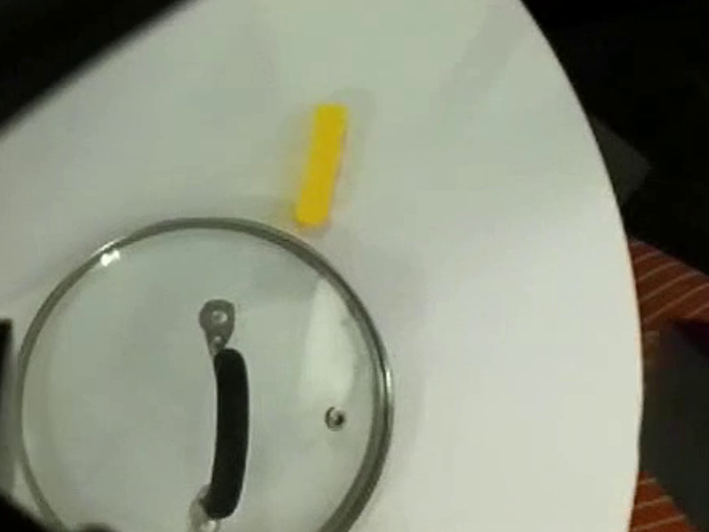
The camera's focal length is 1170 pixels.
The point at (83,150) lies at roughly 0.490 m from the camera.
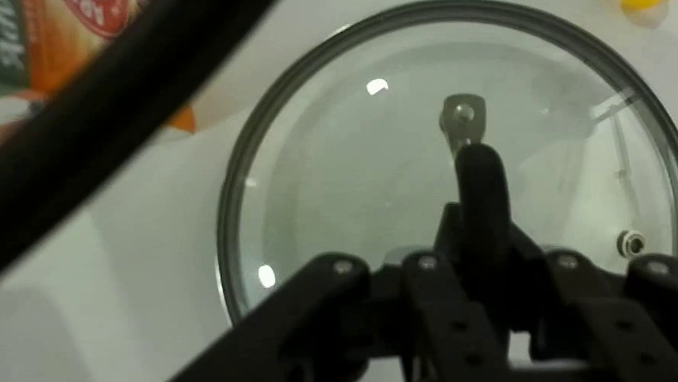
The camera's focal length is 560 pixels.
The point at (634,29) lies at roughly 0.204 m from the camera.
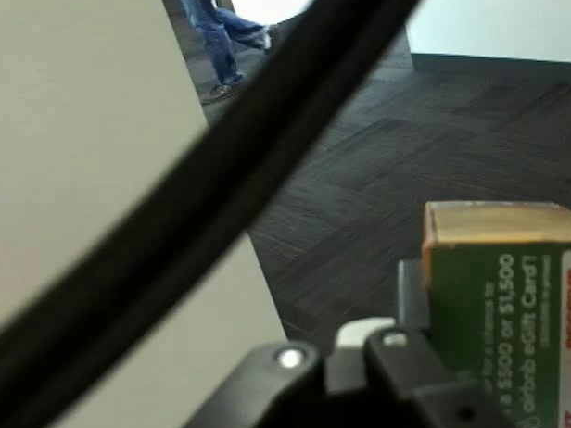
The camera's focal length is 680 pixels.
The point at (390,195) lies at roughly 2.503 m from the camera.
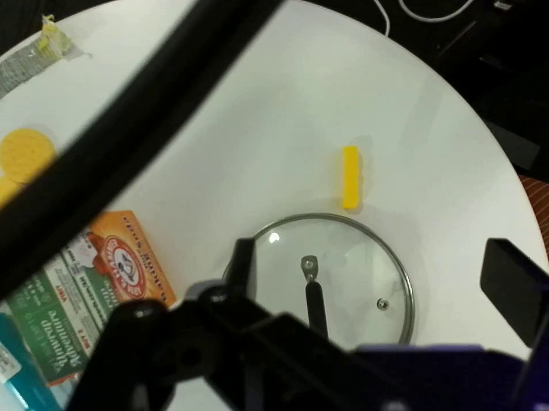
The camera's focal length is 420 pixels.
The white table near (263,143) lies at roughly 0.368 m from the camera.
